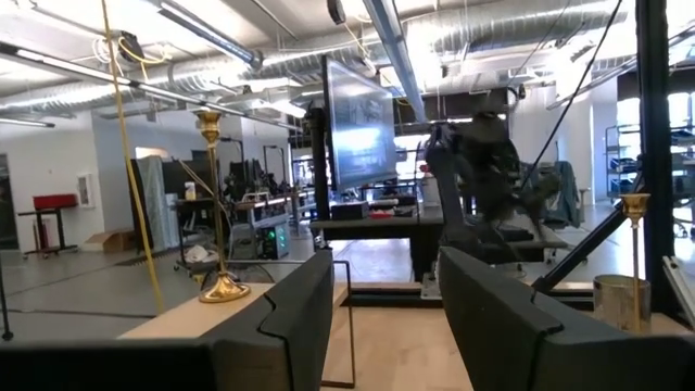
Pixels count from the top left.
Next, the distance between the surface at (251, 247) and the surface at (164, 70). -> Just about 257cm.
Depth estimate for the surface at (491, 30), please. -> Roughly 374cm.
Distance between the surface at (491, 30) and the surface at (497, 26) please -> Around 8cm.
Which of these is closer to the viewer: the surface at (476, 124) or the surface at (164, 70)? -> That's the surface at (476, 124).
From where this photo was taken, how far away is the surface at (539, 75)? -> It's 495cm away.
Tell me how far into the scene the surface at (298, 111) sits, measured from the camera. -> The surface at (298, 111) sits about 522cm away.
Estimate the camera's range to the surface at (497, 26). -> That's 367cm.
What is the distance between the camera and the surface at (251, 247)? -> 478cm, roughly.
